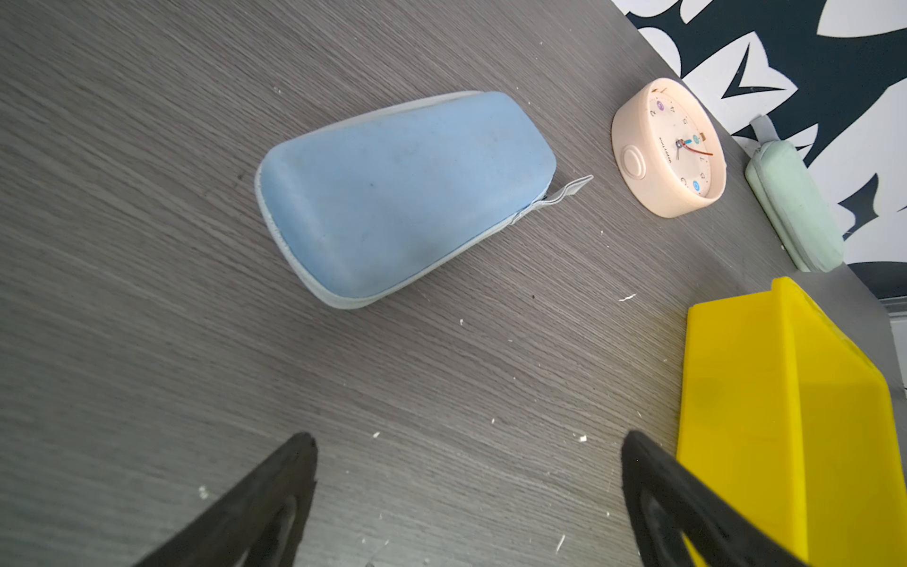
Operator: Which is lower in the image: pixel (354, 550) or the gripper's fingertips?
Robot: Pixel (354, 550) is lower in the image.
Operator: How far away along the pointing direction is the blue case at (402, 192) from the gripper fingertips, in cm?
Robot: About 8.9 cm.
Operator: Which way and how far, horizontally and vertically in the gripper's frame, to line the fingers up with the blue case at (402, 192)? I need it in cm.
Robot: Go 2.5 cm to the left and 5.4 cm up.
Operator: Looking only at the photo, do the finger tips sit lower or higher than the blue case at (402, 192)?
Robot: In the photo, the finger tips appear lower than the blue case at (402, 192).
